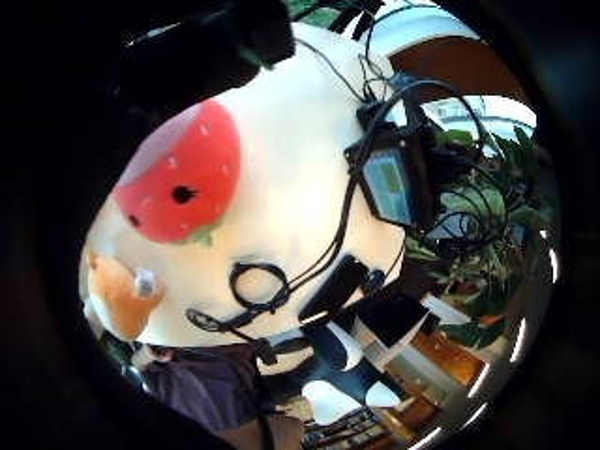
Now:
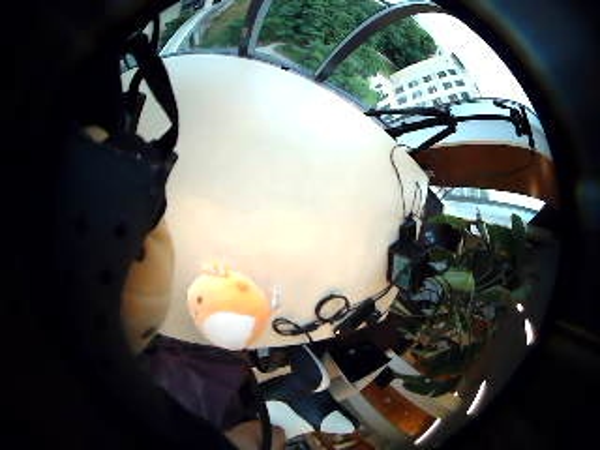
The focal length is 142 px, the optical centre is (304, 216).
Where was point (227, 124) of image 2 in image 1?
out of view
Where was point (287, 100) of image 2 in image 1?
out of view
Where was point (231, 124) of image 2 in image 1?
out of view
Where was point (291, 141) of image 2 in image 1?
out of view
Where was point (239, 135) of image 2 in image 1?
out of view
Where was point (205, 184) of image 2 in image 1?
out of view
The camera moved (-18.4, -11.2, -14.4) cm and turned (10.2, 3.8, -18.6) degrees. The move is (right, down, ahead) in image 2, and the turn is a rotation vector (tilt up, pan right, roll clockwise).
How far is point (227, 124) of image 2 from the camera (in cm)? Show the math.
In image 1: out of view, so can't triangulate
Estimated depth ≈ 17.0 cm
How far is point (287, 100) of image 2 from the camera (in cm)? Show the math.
In image 1: out of view, so can't triangulate
Estimated depth ≈ 20.0 cm
